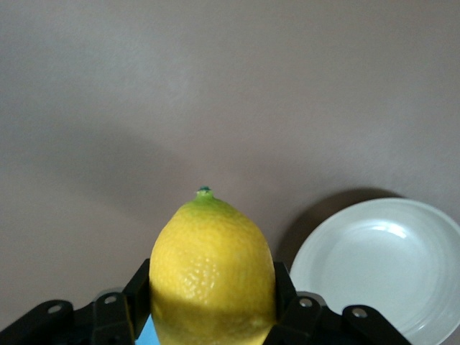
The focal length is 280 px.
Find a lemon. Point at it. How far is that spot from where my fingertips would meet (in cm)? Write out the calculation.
Where the fingertips would meet: at (214, 280), depth ~ 16.4 cm
Lemon: at (211, 274), depth ~ 12.2 cm
Forward = object depth - fingertip depth = 12.2 - 16.4 = -4.2 cm
Right of the fingertips ~ 0.1 cm
Down from the fingertips ~ -1.9 cm
Total distance = sqrt(forward**2 + right**2 + down**2) = sqrt((-4.2)**2 + 0.1**2 + (-1.9)**2) = 4.6 cm
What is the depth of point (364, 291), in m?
0.309
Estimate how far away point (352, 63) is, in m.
0.274
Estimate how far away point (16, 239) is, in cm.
31.0
